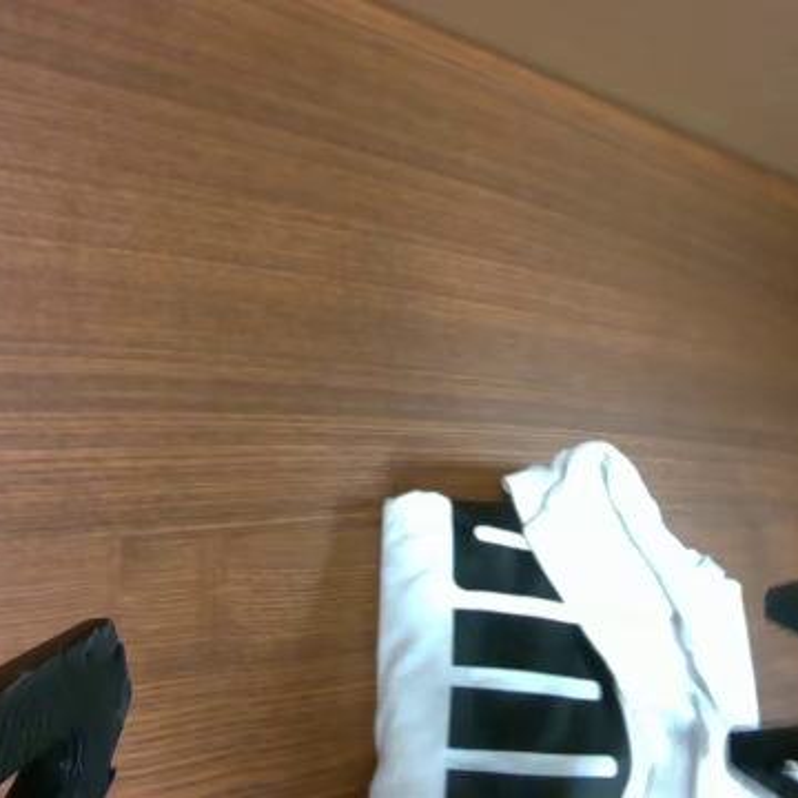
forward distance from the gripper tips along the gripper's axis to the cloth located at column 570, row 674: 6 inches.
